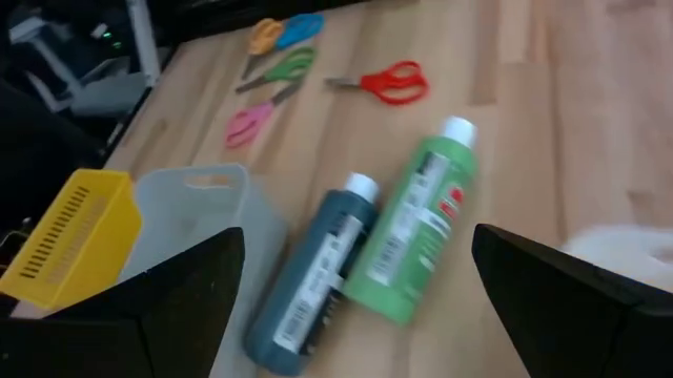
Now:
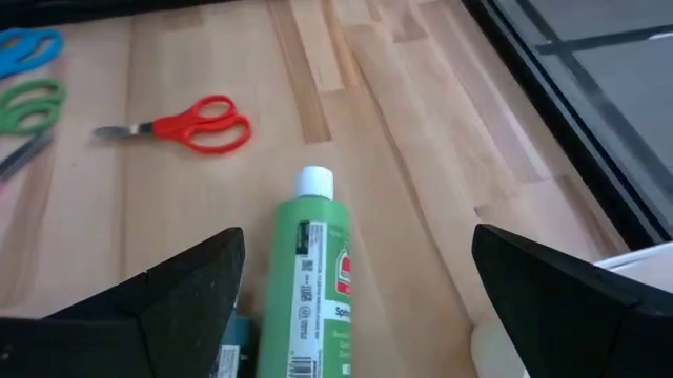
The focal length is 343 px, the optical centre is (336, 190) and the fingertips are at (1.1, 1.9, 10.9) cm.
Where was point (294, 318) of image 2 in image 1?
[398, 211]
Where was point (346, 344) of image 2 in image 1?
[431, 245]
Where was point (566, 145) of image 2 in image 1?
out of view
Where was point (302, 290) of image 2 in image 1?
[410, 196]
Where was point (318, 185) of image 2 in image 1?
[456, 132]
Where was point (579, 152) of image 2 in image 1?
out of view
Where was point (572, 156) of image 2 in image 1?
out of view
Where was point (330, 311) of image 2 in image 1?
[426, 217]
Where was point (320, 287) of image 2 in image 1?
[425, 199]
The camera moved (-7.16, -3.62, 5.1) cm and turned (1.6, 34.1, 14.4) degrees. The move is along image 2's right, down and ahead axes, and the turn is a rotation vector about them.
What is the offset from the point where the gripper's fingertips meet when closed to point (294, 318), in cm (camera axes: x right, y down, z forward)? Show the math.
Same point in image 1: (398, 211)
Lens distortion: small
Corrected for the turn = (398, 211) rotated by (-1.6, -34.1, -14.4) degrees = (192, 233)
Disparity in x = 192 - 294 = -102 px
Pixels from centre = 192 - 336 = -144 px
Depth = (focal length · move right - pixels from centre · move ahead) / disparity = (343 · (-7.16) - (-144) · 5.1) / (-102) = (-2455.88 - (-734.4)) / (-102) = -1721.48 / (-102) = 16.9 cm
Right of the camera = (x - centre x) · depth / focal length = (294 - 336) · 16.9 / 343 = -2.1 cm
Down from the camera = (y - centre y) · depth / focal length = (318 - 190) · 16.9 / 343 = 6.3 cm
Offset = (right, down, depth) - fingertips = (-2.1, 6.3, 16.9) - (1.1, 1.9, 10.9) = (-3.2, 4.4, 6.0) cm
Would closing now pinch that exact spot? no
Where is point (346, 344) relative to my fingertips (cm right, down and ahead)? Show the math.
Same point in image 1: (431, 245)
Lens distortion: small
Corrected for the turn = (431, 245) rotated by (-1.6, -34.1, -14.4) degrees = (235, 256)
Disparity in x = 235 - 346 = -111 px
Pixels from centre = 235 - 336 = -101 px
Depth = (focal length · move right - pixels from centre · move ahead) / disparity = (343 · (-7.16) - (-101) · 5.1) / (-111) = (-2455.88 - (-515.1)) / (-111) = -1940.78 / (-111) = 17.5 cm
Right of the camera = (x - centre x) · depth / focal length = (346 - 336) · 17.5 / 343 = 0.5 cm
Down from the camera = (y - centre y) · depth / focal length = (344 - 190) · 17.5 / 343 = 7.9 cm
Offset = (right, down, depth) - fingertips = (0.5, 7.9, 17.5) - (1.1, 1.9, 10.9) = (-0.6, 6.0, 6.6) cm
Would closing now pinch that exact spot? no
